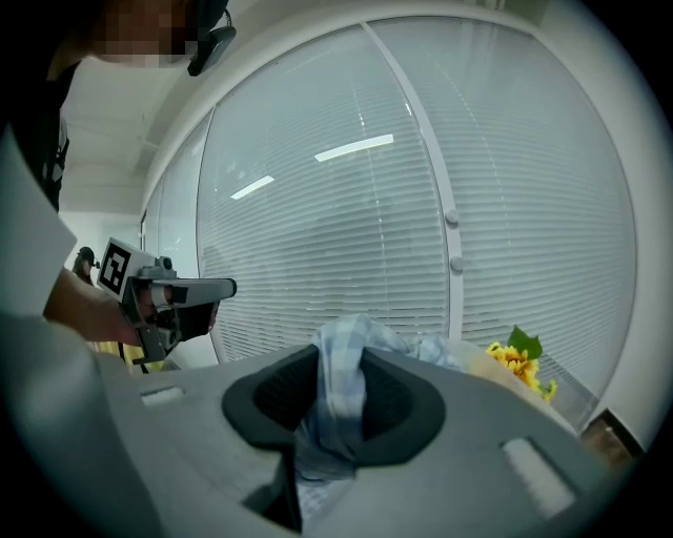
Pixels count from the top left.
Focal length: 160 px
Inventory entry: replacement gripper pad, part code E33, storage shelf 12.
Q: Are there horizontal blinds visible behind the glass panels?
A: Yes, there are.
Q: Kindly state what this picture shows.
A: The picture shows a gripper holding a checked fabric in front of glass panels with blinds, with a person holding a similar-looking device at the left.
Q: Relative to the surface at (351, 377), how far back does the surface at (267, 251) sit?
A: Roughly 17.3 inches
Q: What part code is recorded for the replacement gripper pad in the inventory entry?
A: The recorded part code is E33.
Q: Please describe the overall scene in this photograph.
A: The photograph is a wide-angle view of an indoor space with pale walls and large glass panels backed by horizontal blinds. In the foreground, dark gripper jaws hold a light blue and white checked cloth, while a person on the left holds a device bearing a black-and-white square marker. Yellow flowers with a green leaf are visible on the right.
